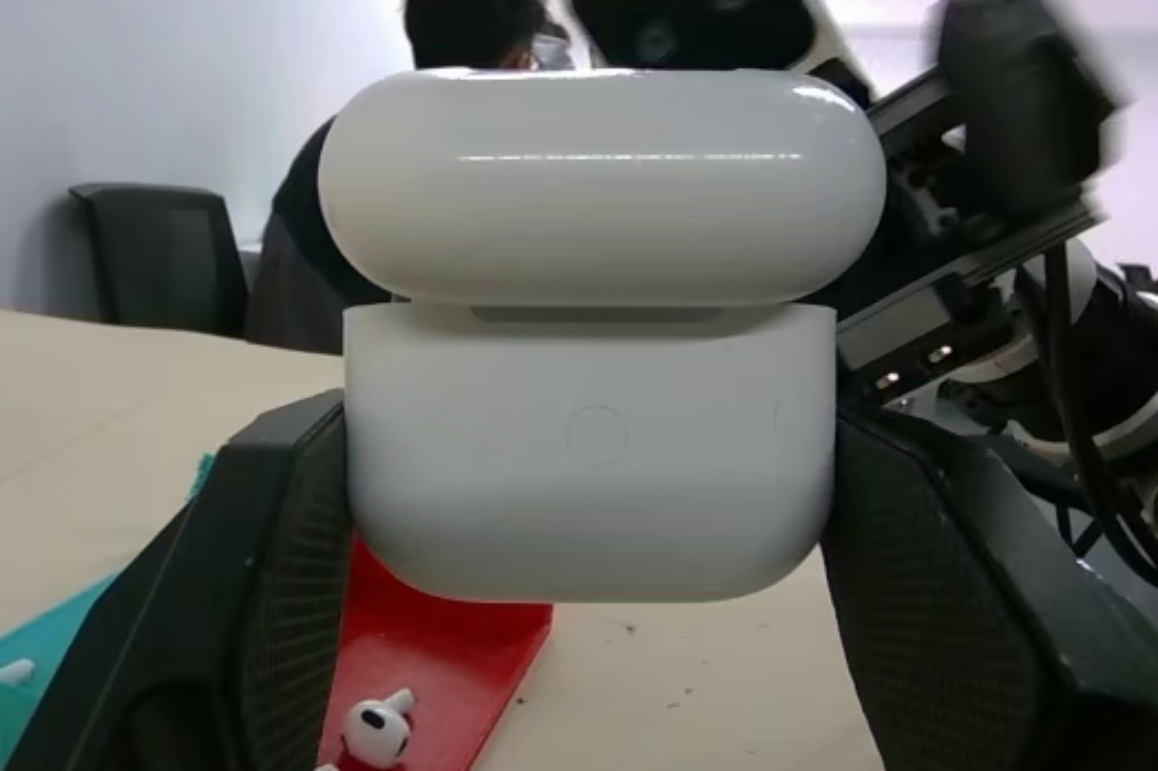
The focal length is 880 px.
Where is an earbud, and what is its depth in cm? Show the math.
Position in the image: (376, 727)
Endpoints: (346, 724), (409, 731)
Size in pixels = √((409 - 346)² + (731 - 724)²) = 63 px
Real size ≈ 1.9 cm
Distance = focal length · real size / size in pixels = 880 · 1.9 / 63 = 26.5 cm
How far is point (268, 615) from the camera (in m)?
0.07
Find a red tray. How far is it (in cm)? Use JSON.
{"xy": [465, 655], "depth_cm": 32.2}
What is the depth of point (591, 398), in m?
0.09
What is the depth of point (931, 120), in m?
0.15
